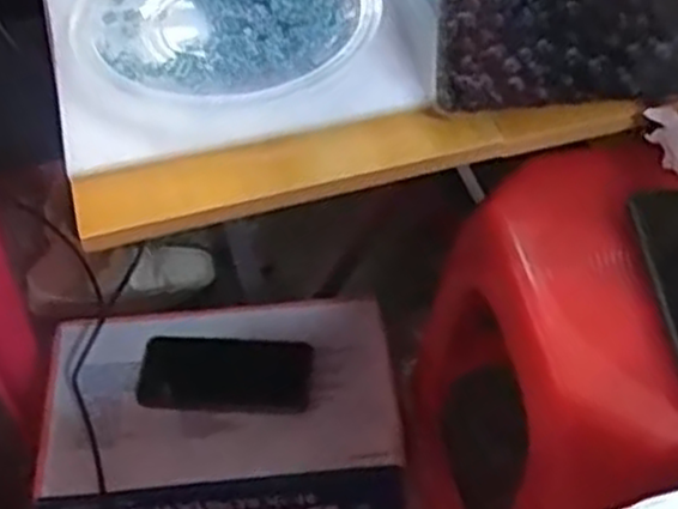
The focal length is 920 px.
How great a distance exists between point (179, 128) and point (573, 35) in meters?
0.286

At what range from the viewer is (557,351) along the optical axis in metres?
0.596

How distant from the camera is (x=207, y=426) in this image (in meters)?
0.845

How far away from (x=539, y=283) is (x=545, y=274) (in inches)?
0.41

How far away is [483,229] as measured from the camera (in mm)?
679

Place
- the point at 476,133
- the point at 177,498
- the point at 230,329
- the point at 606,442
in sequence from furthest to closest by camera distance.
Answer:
the point at 230,329 → the point at 177,498 → the point at 476,133 → the point at 606,442

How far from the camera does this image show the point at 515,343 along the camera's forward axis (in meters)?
0.616

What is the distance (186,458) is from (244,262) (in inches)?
14.23

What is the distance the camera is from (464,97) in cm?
63.3

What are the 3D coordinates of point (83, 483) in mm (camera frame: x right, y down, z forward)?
(-227, 204, 807)

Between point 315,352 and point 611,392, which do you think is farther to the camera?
point 315,352

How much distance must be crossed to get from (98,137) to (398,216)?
1.271 ft

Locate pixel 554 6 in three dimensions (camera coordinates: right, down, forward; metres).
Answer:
(0.155, -0.178, 0.667)

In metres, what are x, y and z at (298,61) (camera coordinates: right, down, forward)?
(-0.030, -0.143, 0.683)

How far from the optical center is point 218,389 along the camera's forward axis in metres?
0.874

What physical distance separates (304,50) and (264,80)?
0.047m

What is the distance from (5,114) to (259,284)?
1.270 feet

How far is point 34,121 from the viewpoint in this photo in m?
0.897

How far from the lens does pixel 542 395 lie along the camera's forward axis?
1.918 feet

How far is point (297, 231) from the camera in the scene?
1.102 m

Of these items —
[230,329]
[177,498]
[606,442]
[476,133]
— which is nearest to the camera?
[606,442]

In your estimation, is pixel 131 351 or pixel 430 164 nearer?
pixel 430 164
